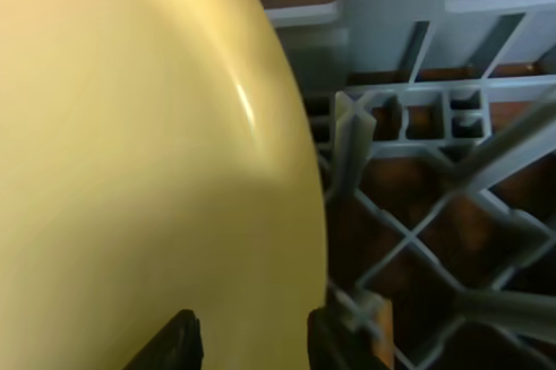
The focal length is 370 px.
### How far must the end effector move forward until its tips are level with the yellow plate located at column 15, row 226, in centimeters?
4.2 cm

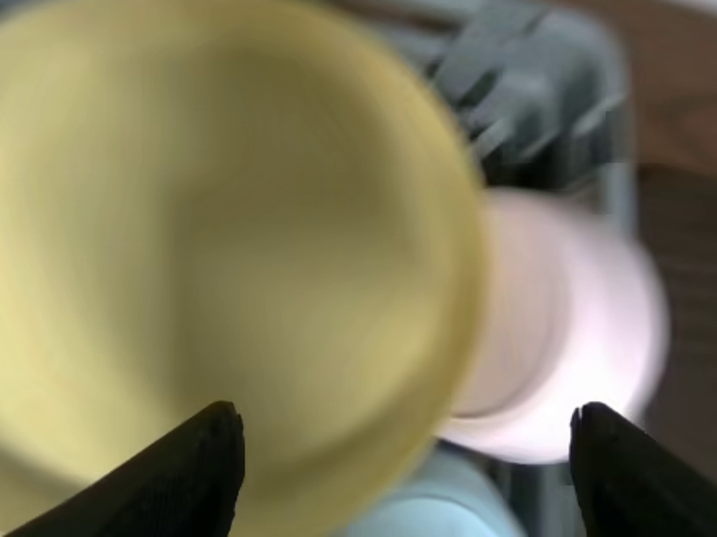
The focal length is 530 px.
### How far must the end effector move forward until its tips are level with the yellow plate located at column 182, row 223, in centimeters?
8.7 cm

